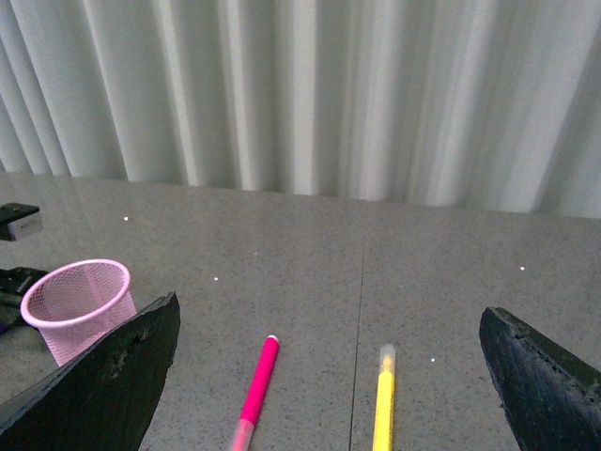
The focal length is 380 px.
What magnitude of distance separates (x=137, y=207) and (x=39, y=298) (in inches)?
13.76

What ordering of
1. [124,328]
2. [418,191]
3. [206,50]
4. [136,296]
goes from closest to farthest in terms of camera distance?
[124,328]
[136,296]
[206,50]
[418,191]

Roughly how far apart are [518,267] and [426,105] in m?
0.300

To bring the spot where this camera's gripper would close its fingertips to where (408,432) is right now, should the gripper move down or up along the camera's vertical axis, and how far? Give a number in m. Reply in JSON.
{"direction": "down", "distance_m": 0.151}

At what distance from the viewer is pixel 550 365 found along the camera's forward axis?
7.5cm

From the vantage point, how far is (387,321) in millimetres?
431

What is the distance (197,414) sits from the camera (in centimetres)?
33.2

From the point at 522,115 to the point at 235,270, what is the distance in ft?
1.700

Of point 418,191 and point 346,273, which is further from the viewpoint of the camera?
point 418,191

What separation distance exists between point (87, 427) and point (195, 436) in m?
0.293

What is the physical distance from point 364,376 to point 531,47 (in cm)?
53.7

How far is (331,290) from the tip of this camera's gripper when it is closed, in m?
0.383

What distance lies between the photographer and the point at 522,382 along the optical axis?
0.083m

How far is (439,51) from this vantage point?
582mm

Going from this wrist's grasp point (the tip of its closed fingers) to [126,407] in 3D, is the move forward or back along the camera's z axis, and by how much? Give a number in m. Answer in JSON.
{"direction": "back", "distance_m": 0.025}

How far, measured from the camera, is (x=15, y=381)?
14.17 inches

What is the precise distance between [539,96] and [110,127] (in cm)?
78.4

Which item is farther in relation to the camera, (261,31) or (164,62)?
(164,62)

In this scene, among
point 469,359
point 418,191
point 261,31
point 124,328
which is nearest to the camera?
point 124,328

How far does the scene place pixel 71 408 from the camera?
0.206ft

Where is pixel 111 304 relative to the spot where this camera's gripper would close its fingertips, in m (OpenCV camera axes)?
(-0.171, 0.042, 0.221)

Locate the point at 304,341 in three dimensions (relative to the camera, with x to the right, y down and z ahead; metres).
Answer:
(0.004, 0.121, 0.405)

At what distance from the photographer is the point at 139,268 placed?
1.700 feet

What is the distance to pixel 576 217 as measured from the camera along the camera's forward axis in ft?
2.138

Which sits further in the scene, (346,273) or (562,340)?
(346,273)

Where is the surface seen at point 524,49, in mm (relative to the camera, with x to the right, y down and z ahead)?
(337, -272, 558)

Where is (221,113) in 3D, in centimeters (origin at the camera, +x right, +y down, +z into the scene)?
(-15.3, -22.5, 71.8)
